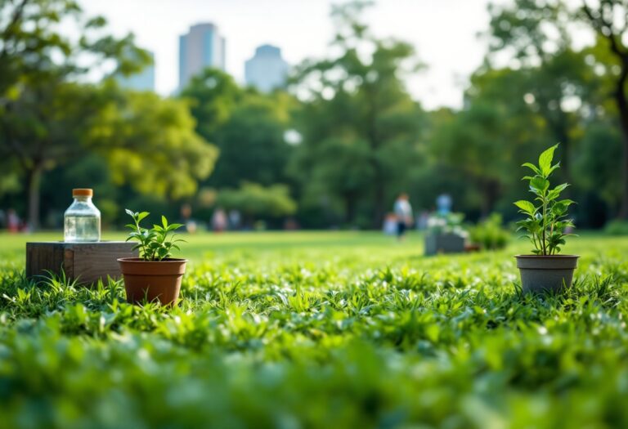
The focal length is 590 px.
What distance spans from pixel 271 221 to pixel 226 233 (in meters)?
16.1

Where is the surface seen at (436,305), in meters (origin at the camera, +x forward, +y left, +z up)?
(4.38, -0.91, -0.68)

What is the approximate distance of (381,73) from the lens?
1649 inches

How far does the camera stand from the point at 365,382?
6.77 feet

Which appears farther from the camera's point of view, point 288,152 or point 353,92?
point 288,152

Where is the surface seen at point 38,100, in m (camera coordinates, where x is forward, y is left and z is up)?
(31.23, 14.67, 6.10)

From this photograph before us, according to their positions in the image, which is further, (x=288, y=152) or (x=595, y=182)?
(x=288, y=152)

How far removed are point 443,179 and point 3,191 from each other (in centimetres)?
3429

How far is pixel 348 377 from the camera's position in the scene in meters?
2.14

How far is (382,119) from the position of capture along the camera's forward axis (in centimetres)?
4150

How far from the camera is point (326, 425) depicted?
1735mm

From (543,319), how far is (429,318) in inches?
32.3

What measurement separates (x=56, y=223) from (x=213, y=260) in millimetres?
45612

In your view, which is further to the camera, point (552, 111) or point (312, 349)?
point (552, 111)

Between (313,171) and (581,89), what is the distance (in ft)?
59.7

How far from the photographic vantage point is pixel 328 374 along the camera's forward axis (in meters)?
2.22

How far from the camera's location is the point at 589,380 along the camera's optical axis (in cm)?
232

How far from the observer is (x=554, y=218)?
498cm

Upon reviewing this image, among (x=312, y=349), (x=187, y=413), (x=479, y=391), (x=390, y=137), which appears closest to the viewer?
(x=187, y=413)

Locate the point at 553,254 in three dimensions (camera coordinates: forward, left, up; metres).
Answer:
(4.93, -2.01, -0.34)

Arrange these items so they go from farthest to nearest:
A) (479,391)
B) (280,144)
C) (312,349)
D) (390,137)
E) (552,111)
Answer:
(280,144)
(390,137)
(552,111)
(312,349)
(479,391)

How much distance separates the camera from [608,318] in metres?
3.64

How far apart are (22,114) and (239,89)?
34.0m
